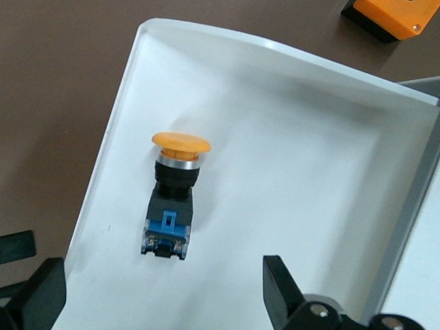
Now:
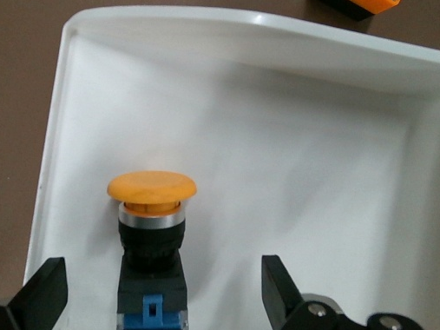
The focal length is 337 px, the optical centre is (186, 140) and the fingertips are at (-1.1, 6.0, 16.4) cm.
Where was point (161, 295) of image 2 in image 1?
[175, 212]
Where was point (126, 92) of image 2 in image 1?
[173, 76]
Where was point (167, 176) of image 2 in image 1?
[192, 137]
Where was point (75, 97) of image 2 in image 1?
[139, 75]
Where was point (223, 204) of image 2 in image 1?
[229, 167]
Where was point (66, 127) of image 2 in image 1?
[129, 94]
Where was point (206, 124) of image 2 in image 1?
[225, 107]
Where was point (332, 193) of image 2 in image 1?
[311, 173]
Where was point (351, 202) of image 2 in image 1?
[324, 182]
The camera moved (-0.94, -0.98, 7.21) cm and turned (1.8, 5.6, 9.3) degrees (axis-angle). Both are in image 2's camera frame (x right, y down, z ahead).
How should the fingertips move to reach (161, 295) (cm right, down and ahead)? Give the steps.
Same point in image 1: (175, 212)
Lens distortion: small
Corrected for the turn = (175, 212) rotated by (-1.8, -5.6, -9.3) degrees = (155, 227)
Parallax in y = 227 - 295 = -68 px
Pixels from centre = 227 - 140 = 87 px
Depth = (focal length * move down - pixels from centre * move ahead) / parallax = (337 * (-0.98) - 87 * 7.21) / (-68) = (-330.26 - 627.27) / (-68) = -957.53 / (-68) = 14.1 cm
Right of the camera = (x - centre x) * depth / focal length = (161 - 186) * 14.1 / 337 = -1.0 cm
Down from the camera = (y - centre y) * depth / focal length = (295 - 140) * 14.1 / 337 = 6.5 cm
Offset = (right, down, depth) - fingertips = (-1.0, 6.5, 14.1) - (-1.1, 6.0, 16.4) = (0.1, 0.5, -2.3) cm
Between the fingers? yes
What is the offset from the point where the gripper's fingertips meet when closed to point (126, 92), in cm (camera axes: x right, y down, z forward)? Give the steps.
Same point in image 1: (173, 76)
Lens distortion: small
Corrected for the turn = (173, 76) rotated by (-1.8, -5.6, -9.3) degrees = (131, 92)
Parallax in x = 131 - 126 = 5 px, too small to triangulate
Estimated depth: about 16.7 cm
Right of the camera = (x - centre x) * depth / focal length = (126 - 186) * 16.7 / 337 = -3.0 cm
Down from the camera = (y - centre y) * depth / focal length = (92 - 140) * 16.7 / 337 = -2.4 cm
Offset = (right, down, depth) - fingertips = (-3.0, -2.4, 16.7) - (-1.1, 6.0, 16.4) = (-1.9, -8.4, 0.3) cm
Between the fingers? no
